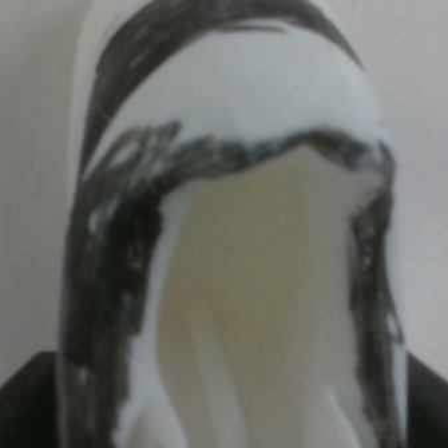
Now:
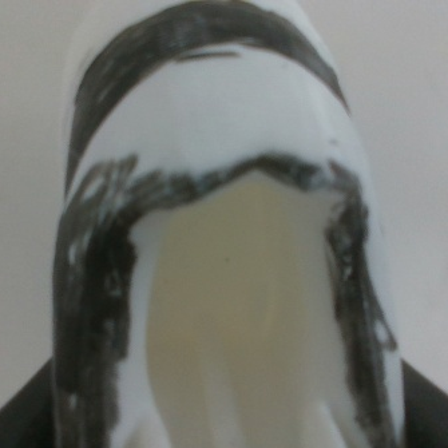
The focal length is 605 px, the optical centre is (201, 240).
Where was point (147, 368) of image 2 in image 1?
moved
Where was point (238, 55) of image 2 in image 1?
moved
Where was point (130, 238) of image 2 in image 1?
moved
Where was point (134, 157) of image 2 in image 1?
moved
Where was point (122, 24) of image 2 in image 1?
out of view
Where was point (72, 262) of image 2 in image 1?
on the gripper
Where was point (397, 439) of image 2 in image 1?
on the gripper
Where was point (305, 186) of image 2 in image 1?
moved
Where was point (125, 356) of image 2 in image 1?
moved
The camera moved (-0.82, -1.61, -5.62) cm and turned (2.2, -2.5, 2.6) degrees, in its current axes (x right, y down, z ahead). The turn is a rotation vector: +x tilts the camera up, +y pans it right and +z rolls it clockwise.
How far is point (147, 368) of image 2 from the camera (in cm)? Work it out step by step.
Match in image 1: it moved, so can't triangulate
Depth ≈ 7.9 cm
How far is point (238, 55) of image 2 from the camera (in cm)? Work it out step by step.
Match in image 1: it moved, so can't triangulate
Depth ≈ 7.9 cm
